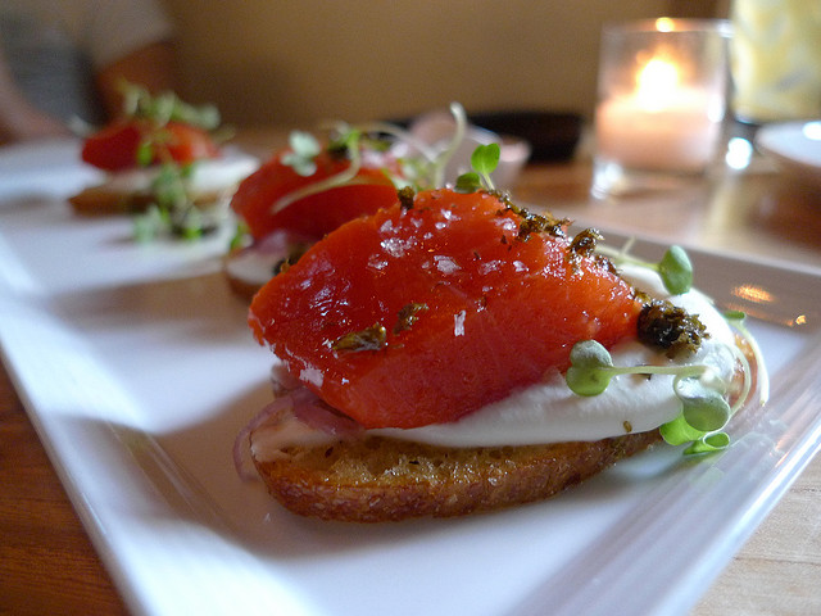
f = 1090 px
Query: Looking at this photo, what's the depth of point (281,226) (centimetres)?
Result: Somewhere near 31.5 centimetres.
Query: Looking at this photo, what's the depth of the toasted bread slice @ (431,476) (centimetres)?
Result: Somewhere near 21.1 centimetres.
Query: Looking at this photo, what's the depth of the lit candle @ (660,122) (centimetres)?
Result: Somewhere near 39.8 centimetres.
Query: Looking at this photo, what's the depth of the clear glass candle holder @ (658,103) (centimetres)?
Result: Somewhere near 40.4 centimetres.
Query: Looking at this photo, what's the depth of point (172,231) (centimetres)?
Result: Somewhere near 36.8 centimetres.
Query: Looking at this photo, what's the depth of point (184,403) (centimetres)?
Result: Somewhere near 24.9 centimetres.
